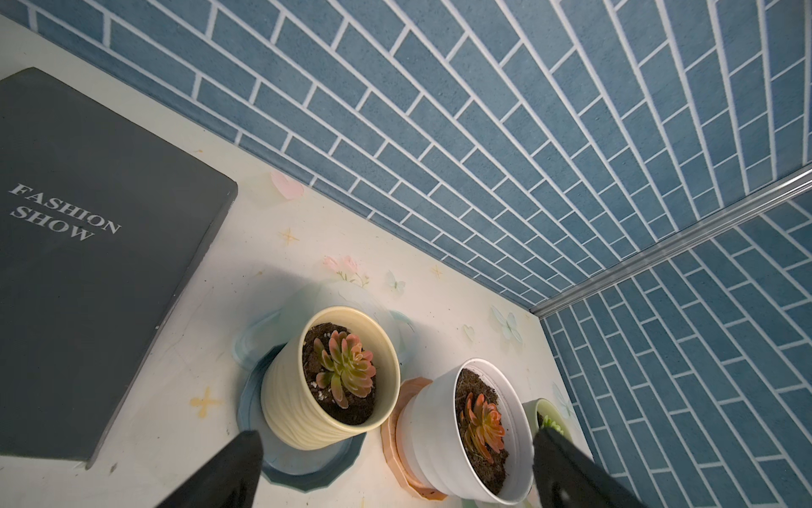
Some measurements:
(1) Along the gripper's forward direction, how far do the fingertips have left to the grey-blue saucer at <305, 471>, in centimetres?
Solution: approx. 10.0 centimetres
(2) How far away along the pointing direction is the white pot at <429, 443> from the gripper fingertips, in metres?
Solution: approx. 0.119 metres
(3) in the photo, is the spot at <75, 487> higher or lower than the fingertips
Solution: lower
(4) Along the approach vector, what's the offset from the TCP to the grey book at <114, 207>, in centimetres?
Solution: approx. 18.8 centimetres
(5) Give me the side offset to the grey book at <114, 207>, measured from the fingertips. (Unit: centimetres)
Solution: 25.4 centimetres left
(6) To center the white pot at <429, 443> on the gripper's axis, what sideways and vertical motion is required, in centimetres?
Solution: 3.2 centimetres right, 18.9 centimetres down
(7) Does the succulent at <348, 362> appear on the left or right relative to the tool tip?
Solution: left
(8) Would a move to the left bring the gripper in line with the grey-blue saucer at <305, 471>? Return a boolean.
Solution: true
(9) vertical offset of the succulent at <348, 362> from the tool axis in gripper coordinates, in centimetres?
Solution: 9.6 centimetres down
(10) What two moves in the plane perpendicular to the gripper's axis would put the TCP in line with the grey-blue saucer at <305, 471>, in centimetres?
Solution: 8.9 centimetres left, 19.9 centimetres down
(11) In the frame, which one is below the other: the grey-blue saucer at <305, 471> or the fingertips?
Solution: the grey-blue saucer at <305, 471>
